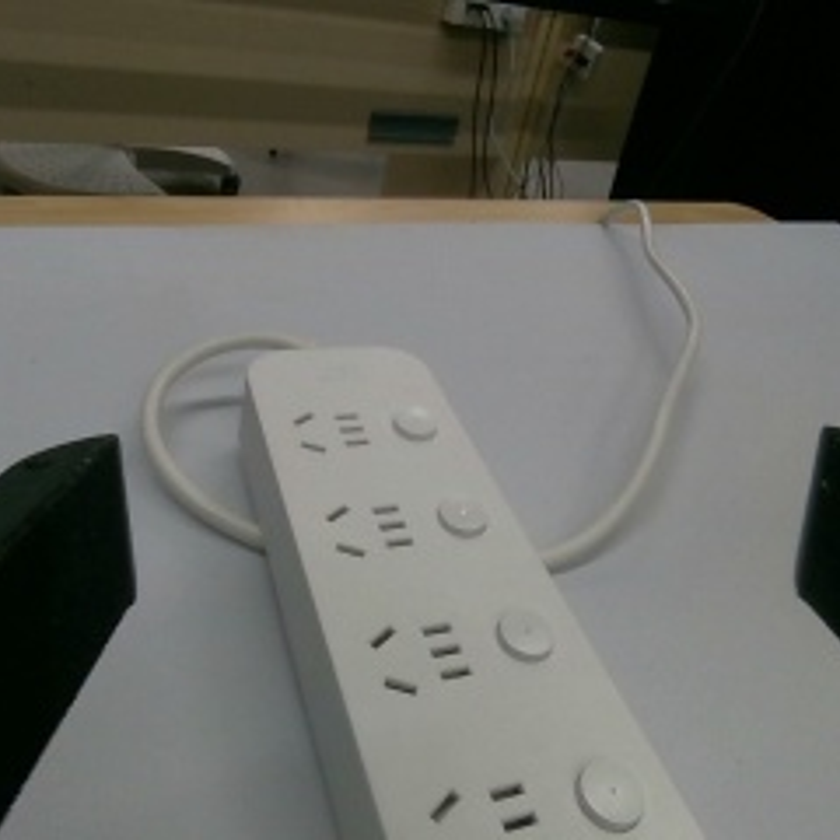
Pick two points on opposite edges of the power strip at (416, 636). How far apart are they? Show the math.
True size ≈ 7.4 cm
Edges: (306, 702), (541, 563)
Size in pixels = √((541 − 306)² + (702 − 563)²) = 273 px
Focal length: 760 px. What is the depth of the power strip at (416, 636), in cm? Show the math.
Depth = focal length × true size / size in pixels = 760 × 7.4 / 273 = 20.6 cm
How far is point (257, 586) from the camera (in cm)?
23.6
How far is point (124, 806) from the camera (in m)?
0.176
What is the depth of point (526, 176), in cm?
175.5
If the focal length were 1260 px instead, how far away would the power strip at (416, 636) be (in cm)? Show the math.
Depth = focal length × true size / size in pixels = 1260 × 7.4 / 273 = 34.2 cm
